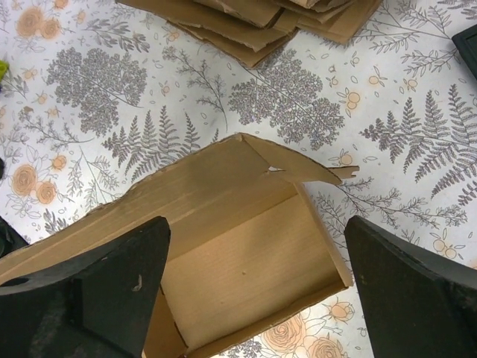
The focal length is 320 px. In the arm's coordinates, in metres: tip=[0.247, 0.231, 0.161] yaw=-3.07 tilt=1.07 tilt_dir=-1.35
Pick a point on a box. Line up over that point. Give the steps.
Box: pixel (245, 224)
Going straight down, the gripper lands at: (305, 230)
Error right in the picture ≈ -0.058 m
Error up in the picture ≈ 0.007 m
Picture right, in the arm's axes = (cos(yaw), sin(yaw)) = (cos(-3.07), sin(-3.07)) = (-0.997, -0.072)
Picture up, in the arm's axes = (-sin(yaw), cos(yaw)) = (0.072, -0.997)
Move = error right * picture right + error up * picture up = -0.058 * (-0.997, -0.072) + 0.007 * (0.072, -0.997) = (0.058, -0.003) m
Goal = tip + move = (0.247, 0.231) + (0.058, -0.003) = (0.305, 0.228) m
Distance to move = sqrt(0.058^2 + (-0.003)^2) = 0.058 m
Lined up before moving (within 0.02 m)? 0.058 >= 0.02, so no
